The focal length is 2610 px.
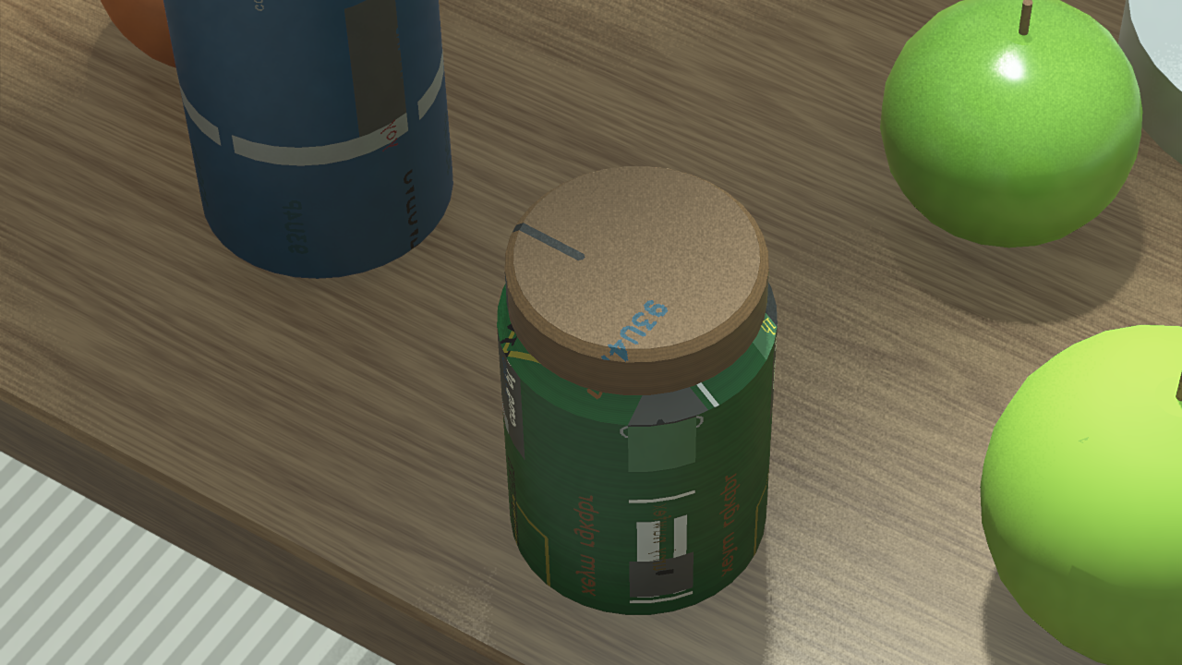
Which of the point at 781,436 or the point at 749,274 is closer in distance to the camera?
the point at 749,274

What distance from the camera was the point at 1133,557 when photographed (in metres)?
0.558

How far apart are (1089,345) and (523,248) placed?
13.1cm

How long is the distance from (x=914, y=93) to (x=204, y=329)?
0.194m

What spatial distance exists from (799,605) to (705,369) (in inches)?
3.61

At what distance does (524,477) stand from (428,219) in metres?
0.116

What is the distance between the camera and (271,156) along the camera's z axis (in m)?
0.650

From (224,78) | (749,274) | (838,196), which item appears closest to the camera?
(749,274)

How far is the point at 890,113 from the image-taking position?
67.3 cm

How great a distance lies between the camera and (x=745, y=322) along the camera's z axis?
0.554 m

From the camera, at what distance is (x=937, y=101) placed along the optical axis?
0.657 meters

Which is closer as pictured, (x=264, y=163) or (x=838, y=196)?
(x=264, y=163)

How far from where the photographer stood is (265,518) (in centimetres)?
64.0

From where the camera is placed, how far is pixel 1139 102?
67.1cm

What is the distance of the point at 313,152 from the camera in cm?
64.8

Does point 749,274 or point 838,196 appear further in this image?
point 838,196

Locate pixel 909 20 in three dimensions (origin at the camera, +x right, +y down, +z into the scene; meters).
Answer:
(0.092, -0.090, 0.752)

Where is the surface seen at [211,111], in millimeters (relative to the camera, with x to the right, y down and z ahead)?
(-94, -55, 647)

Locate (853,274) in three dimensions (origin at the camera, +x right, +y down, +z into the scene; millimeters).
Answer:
(69, -15, 689)

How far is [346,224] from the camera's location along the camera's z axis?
2.195 feet

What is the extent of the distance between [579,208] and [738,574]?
104mm

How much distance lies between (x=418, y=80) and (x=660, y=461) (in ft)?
0.447

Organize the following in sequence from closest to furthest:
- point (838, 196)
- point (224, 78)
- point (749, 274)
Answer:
1. point (749, 274)
2. point (224, 78)
3. point (838, 196)
